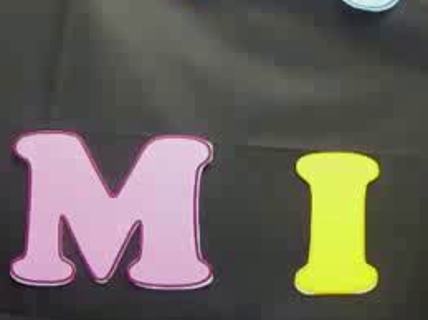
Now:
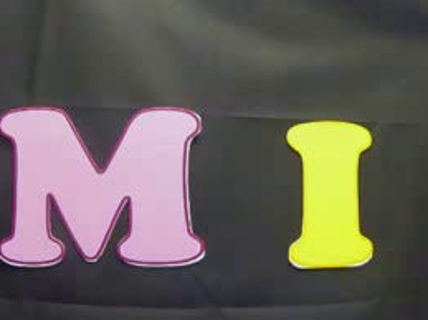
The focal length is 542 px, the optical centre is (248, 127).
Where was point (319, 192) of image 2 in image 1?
[327, 220]
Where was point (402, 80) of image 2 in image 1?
[411, 111]
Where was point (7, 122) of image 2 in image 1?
[23, 145]
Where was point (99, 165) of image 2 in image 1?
[113, 190]
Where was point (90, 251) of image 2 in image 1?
[100, 272]
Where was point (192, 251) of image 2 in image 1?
[201, 275]
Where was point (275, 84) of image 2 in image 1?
[286, 114]
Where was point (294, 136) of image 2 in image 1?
[304, 165]
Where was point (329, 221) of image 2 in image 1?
[335, 249]
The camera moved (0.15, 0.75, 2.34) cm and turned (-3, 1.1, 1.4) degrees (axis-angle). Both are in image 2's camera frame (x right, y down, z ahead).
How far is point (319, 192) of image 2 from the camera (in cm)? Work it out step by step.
In image 1: (327, 220)
Lens distortion: too large to triangulate
Estimated depth ≈ 98.4 cm
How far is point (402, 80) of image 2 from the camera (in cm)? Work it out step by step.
In image 1: (411, 111)
Lens distortion: too large to triangulate
Estimated depth ≈ 107.0 cm
